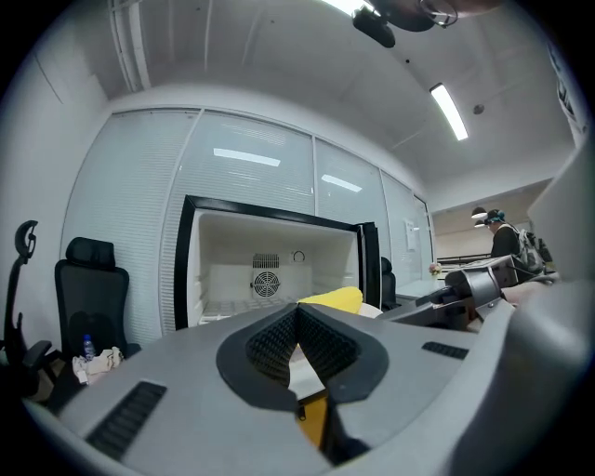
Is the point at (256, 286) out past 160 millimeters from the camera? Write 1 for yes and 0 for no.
1
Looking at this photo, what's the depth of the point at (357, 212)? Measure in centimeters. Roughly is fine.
132 centimeters
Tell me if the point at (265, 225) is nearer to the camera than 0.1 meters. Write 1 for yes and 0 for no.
0
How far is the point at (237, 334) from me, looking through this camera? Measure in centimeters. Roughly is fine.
6 centimeters
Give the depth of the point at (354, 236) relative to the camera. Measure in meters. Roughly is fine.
0.35 meters
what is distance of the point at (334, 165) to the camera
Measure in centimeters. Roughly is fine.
130 centimeters
